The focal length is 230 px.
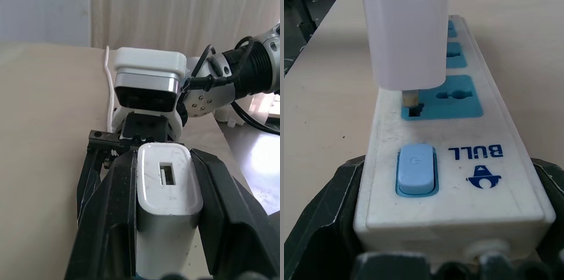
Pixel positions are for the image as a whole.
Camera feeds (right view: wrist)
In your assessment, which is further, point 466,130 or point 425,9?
point 466,130

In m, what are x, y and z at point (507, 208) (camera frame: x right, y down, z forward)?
(0.023, 0.019, 0.062)

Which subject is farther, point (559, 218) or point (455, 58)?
point (455, 58)

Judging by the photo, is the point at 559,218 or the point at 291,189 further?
the point at 291,189

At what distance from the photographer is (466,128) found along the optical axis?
84mm

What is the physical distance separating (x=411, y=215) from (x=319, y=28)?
281mm

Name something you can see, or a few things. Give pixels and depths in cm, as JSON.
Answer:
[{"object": "power strip", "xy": [459, 174], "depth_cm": 7.0}]

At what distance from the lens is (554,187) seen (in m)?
0.07

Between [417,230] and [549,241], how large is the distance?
3.9cm

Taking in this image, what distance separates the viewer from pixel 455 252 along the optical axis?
69 millimetres

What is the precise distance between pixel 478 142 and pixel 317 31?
0.26m

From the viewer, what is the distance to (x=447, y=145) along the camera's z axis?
7.8 cm

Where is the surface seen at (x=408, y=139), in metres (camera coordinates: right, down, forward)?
(-0.006, 0.000, 0.081)

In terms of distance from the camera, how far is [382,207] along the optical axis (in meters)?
0.06

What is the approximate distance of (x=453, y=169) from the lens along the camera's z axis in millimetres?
71

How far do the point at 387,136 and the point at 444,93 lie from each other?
3.4 centimetres

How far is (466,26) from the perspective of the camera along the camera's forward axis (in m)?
0.17

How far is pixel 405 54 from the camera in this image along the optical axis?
2.55 inches
